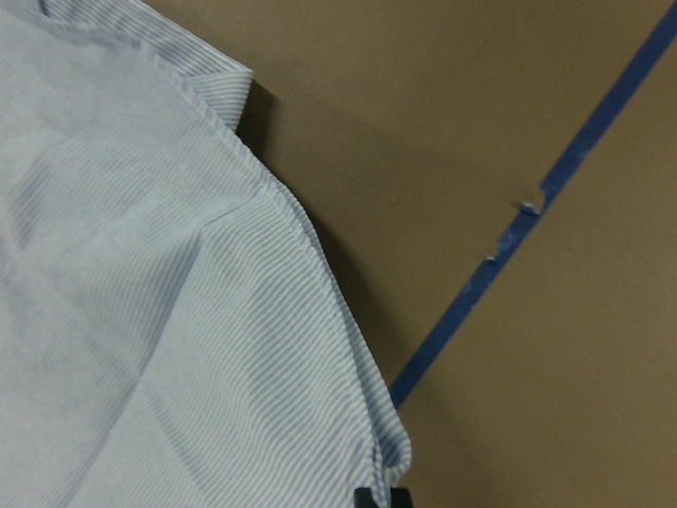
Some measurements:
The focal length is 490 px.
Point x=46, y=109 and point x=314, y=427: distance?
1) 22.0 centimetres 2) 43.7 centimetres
1

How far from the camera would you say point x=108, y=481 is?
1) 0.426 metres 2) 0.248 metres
2

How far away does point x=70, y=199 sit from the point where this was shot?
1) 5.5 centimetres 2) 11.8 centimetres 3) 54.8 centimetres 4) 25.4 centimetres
4

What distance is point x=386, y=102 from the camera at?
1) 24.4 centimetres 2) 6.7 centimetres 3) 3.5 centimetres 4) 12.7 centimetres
1

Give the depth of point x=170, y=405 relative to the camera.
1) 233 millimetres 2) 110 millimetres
1

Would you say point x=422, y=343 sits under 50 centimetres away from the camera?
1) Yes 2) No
1

